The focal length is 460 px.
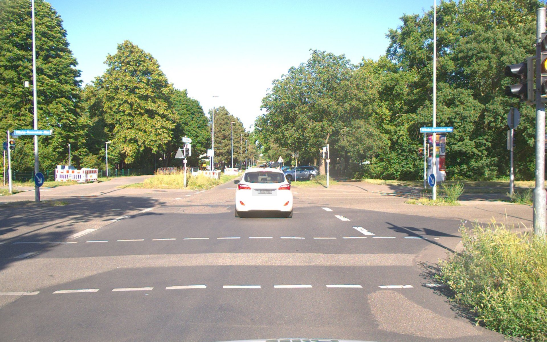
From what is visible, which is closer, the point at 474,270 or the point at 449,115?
the point at 474,270

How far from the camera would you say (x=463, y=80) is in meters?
42.6

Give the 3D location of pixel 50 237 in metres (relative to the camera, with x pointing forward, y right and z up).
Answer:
(10.30, -5.10, -1.49)

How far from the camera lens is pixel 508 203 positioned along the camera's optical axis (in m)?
20.2

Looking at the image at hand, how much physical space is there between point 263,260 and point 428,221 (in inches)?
298

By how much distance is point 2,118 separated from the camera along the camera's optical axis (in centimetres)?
4624

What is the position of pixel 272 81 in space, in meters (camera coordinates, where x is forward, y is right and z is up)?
(41.01, -0.46, 7.32)

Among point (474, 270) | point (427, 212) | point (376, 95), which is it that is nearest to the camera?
point (474, 270)

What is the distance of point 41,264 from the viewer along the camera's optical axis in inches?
300

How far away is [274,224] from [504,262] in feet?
26.3

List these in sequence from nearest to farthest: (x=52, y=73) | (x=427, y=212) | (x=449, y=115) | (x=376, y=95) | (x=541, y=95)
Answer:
(x=541, y=95) < (x=427, y=212) < (x=449, y=115) < (x=376, y=95) < (x=52, y=73)

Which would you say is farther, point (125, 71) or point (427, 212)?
point (125, 71)

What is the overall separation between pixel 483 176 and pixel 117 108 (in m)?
46.0

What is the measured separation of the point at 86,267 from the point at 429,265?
5495 millimetres

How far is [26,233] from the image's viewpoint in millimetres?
11055

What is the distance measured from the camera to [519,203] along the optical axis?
20.1 metres

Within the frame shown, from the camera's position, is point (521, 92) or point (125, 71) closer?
point (521, 92)

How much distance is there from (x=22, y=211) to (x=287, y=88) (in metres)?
29.9

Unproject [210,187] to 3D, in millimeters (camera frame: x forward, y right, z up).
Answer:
(36980, -5425, -1441)

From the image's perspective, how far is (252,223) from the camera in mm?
12985

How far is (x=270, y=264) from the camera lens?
749 cm

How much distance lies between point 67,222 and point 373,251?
344 inches

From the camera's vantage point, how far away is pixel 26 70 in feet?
145
